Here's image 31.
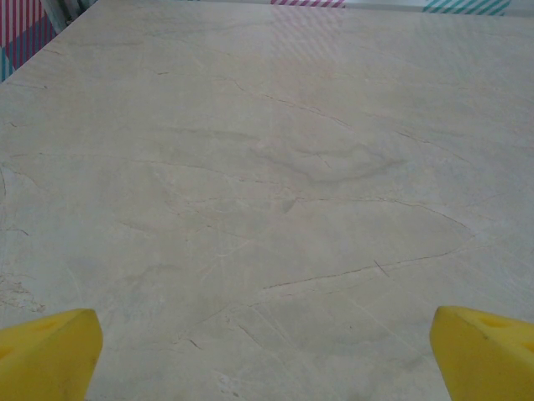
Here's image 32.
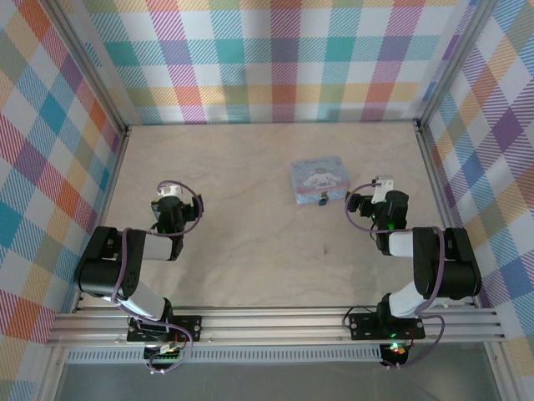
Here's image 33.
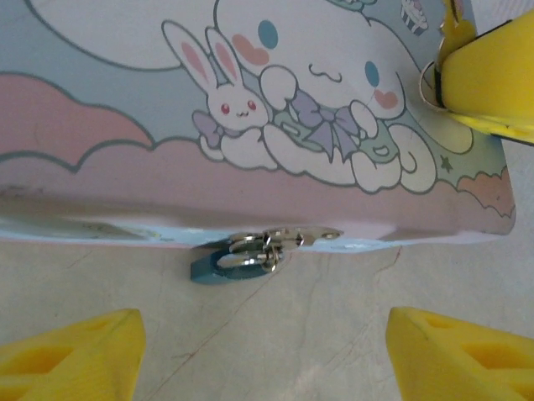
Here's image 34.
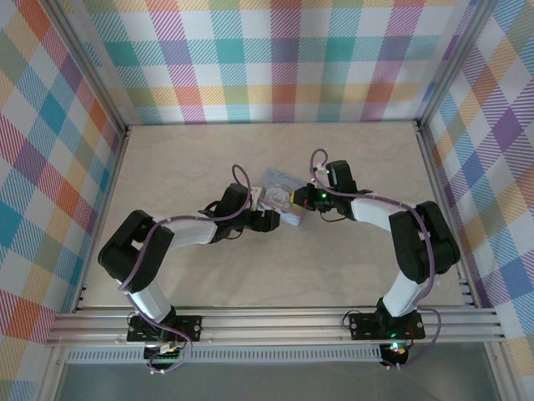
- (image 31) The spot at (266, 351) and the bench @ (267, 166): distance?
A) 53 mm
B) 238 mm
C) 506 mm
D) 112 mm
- D
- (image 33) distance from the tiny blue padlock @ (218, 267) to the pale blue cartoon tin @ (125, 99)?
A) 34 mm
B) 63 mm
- B
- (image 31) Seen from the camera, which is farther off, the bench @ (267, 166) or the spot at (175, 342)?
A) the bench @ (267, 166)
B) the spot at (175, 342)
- A
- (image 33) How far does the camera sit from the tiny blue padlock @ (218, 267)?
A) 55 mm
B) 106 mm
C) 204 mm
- B
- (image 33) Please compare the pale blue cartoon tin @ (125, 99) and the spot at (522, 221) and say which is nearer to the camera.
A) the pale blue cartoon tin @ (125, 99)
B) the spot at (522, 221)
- A
